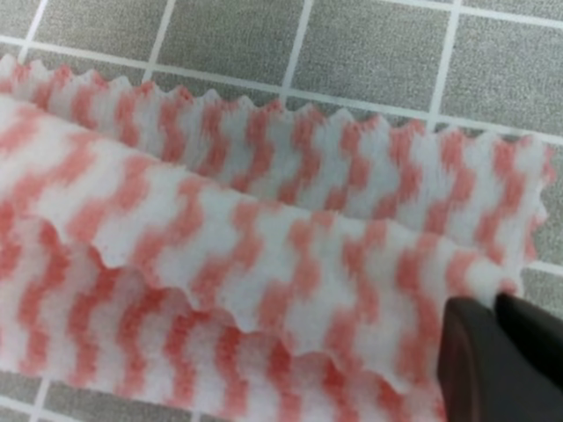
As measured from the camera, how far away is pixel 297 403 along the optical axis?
0.144 meters

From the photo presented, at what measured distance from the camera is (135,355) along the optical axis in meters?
0.153

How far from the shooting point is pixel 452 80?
16.2 cm

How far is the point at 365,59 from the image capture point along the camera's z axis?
6.60 inches

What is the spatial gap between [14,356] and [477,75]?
0.526 feet

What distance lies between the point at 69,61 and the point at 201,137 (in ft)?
0.164

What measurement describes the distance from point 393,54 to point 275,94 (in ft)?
0.126

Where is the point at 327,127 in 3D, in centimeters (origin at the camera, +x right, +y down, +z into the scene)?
(1.7, -3.1, 16.5)

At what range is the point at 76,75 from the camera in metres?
0.176

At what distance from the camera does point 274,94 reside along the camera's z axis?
0.167m

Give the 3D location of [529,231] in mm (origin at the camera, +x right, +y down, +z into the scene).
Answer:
(71, 1, 149)

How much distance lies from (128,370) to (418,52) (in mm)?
129

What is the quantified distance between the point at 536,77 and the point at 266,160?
8.4cm

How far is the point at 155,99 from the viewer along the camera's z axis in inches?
6.89

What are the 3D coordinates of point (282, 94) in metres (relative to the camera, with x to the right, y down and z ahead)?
(0.003, -0.041, 0.166)

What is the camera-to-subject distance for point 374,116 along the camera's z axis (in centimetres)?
16.1

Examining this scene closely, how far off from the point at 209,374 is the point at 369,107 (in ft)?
0.298

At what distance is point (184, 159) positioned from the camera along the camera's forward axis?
17.7 cm
